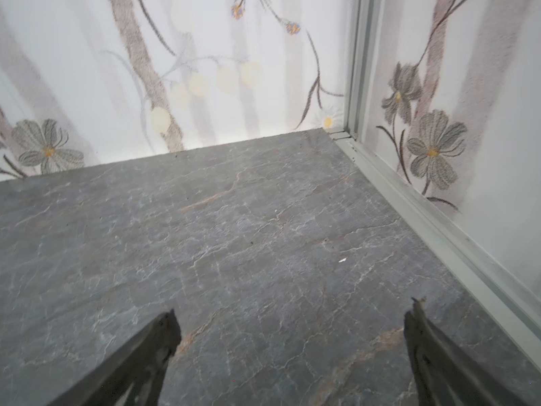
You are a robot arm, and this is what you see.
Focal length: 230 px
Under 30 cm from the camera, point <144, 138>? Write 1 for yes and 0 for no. 0
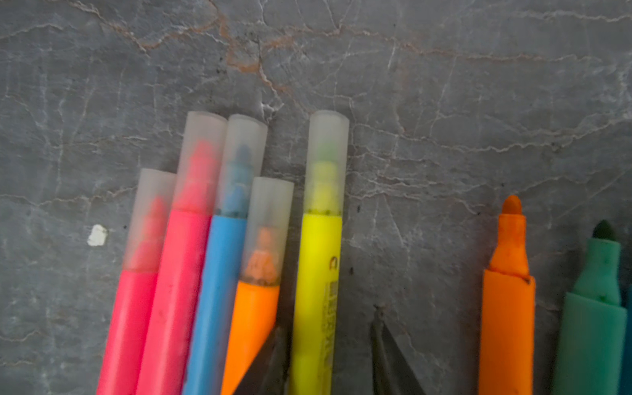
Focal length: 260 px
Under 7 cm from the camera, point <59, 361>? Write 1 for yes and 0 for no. 0
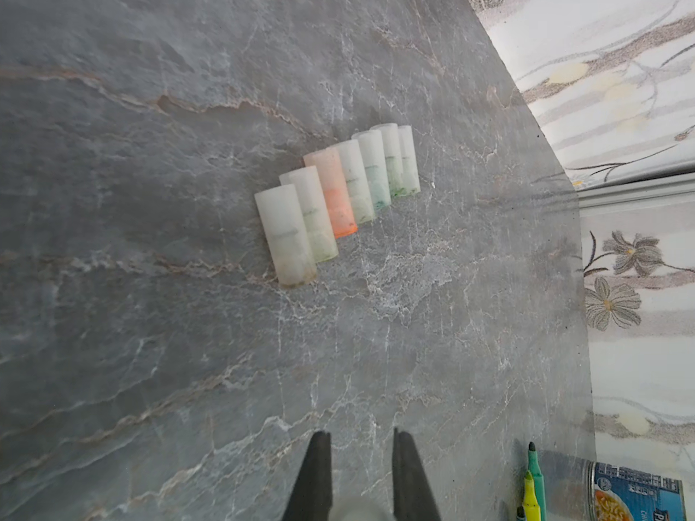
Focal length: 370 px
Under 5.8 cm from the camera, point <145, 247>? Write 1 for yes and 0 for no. 0
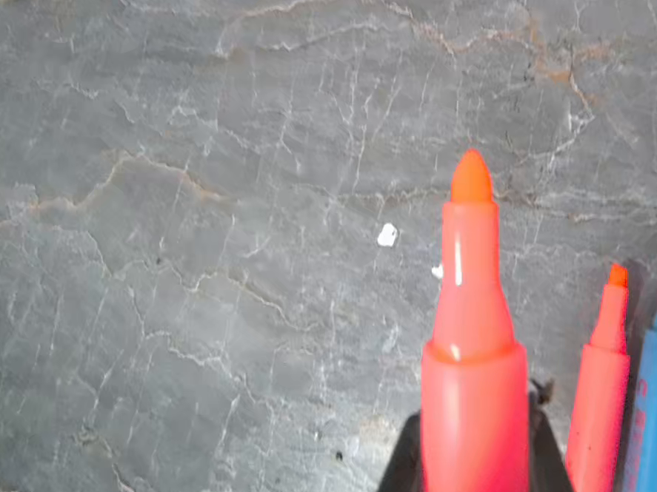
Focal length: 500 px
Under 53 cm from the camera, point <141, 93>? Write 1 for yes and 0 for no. 1
